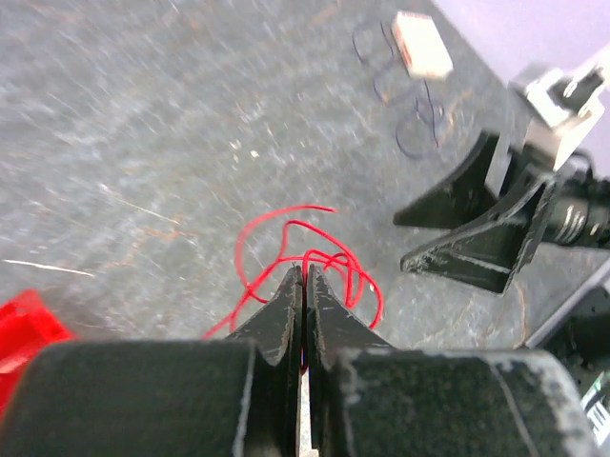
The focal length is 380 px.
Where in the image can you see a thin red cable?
[287,227]

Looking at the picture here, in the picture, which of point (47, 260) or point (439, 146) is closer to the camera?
point (47, 260)

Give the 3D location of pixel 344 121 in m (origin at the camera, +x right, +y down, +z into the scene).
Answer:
(0.045, -0.145, 0.501)

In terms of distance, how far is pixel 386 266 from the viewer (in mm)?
427

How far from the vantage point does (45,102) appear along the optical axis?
1.254 ft

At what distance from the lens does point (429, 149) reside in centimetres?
52.9

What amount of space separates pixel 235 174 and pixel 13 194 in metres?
0.205

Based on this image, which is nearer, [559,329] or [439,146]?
[559,329]

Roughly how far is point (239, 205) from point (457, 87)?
436 mm

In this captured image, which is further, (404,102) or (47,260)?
(404,102)

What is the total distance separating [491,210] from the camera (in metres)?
0.273

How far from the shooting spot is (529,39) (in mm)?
635

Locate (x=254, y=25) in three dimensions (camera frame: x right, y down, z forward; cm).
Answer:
(-7.9, -29.0, 52.6)

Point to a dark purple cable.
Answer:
[432, 113]

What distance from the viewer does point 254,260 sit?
0.381m

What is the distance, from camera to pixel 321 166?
0.458 meters

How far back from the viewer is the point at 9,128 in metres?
0.360

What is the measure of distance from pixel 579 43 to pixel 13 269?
80.1 centimetres

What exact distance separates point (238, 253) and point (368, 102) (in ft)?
0.980
